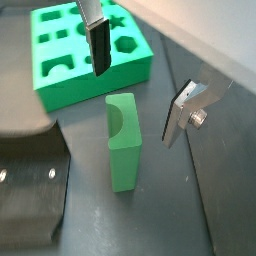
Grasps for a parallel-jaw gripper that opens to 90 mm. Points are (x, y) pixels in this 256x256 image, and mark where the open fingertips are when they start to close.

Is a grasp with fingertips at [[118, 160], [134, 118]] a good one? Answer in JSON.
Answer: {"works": false, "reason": "too_narrow"}

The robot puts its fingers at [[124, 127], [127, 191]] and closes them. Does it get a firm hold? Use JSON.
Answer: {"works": false, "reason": "finger_hits_object"}

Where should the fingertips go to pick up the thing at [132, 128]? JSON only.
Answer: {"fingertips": [[100, 147], [149, 132]]}

